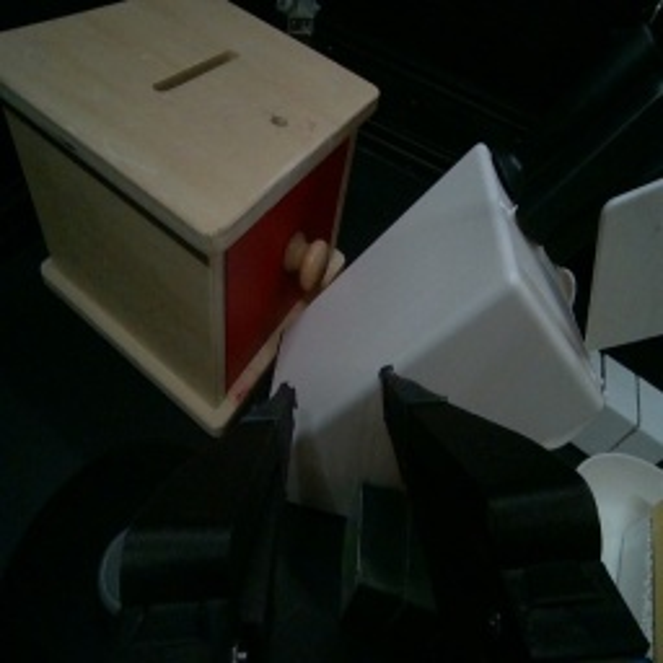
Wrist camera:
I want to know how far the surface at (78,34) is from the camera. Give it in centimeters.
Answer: 21.6 centimeters
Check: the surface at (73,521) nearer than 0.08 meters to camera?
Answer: no
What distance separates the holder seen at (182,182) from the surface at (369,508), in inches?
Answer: 5.3 inches
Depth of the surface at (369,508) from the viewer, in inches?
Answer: 7.3 inches
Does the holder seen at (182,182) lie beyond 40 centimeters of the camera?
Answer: no
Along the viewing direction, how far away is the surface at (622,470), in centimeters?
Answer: 23.8 centimeters
